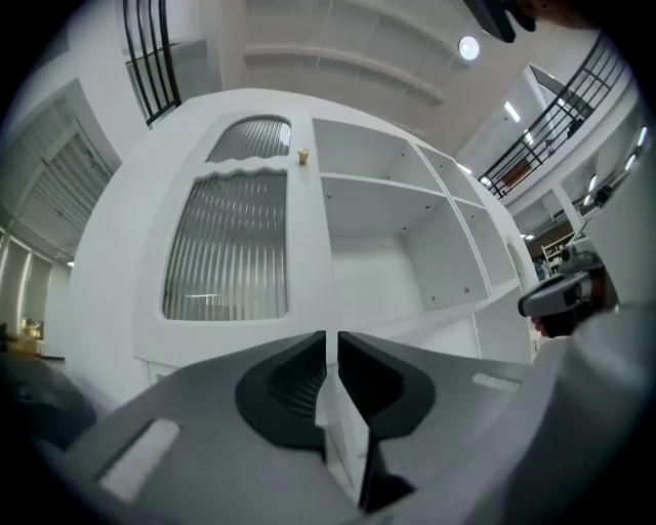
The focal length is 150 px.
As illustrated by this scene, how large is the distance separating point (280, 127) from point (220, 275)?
0.387 m

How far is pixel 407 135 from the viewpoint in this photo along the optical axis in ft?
3.621

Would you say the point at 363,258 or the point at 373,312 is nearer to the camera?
the point at 373,312

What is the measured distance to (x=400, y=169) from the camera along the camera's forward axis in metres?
0.558

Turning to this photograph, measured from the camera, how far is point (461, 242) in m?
0.348

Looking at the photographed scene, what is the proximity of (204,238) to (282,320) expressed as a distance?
0.561 ft

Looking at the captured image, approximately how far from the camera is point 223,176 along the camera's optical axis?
9.05 inches

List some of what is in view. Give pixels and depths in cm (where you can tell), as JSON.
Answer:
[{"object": "ribbed-glass door", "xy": [231, 246]}, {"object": "white cabinet", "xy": [390, 204], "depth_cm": 39.5}]

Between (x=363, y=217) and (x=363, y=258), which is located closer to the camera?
(x=363, y=217)

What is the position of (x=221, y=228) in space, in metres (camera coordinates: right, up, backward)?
(-0.164, 0.049, -0.204)

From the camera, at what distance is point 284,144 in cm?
28.8

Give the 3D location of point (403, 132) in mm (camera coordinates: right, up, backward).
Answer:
(678, 1187, -1112)

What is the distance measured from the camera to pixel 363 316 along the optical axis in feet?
1.445

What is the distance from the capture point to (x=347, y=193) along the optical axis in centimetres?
34.1

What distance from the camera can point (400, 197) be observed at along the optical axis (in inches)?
14.60

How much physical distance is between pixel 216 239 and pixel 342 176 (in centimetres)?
26.2

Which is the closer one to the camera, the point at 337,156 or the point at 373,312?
the point at 373,312

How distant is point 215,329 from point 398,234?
0.600 meters
